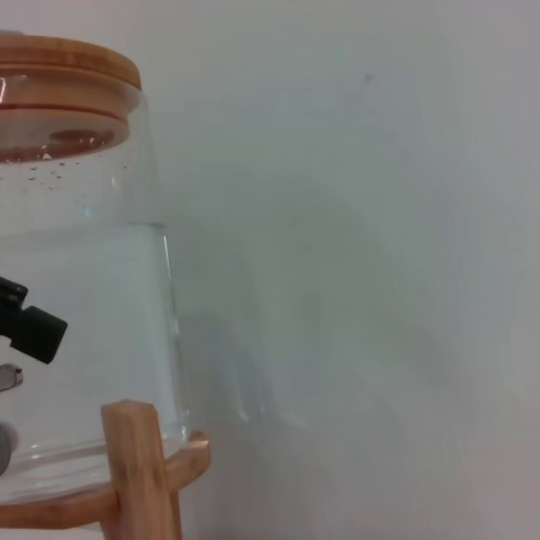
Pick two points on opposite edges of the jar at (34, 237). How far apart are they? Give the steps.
Actual size ≈ 21.9 cm
Edges: (13, 35), (61, 491)
Apparent size = √((61 - 13)² + (491 - 35)²) = 459 px
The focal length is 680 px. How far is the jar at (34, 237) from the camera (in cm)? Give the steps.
Depth = focal length · actual size / apparent size = 680 · 21.9 / 459 = 32.4 cm
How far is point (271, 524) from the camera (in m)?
0.50
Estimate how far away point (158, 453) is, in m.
0.32
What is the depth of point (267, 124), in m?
0.47
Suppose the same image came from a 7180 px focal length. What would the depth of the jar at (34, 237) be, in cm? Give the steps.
Depth = focal length · actual size / apparent size = 7180 · 21.9 / 459 = 342.6 cm
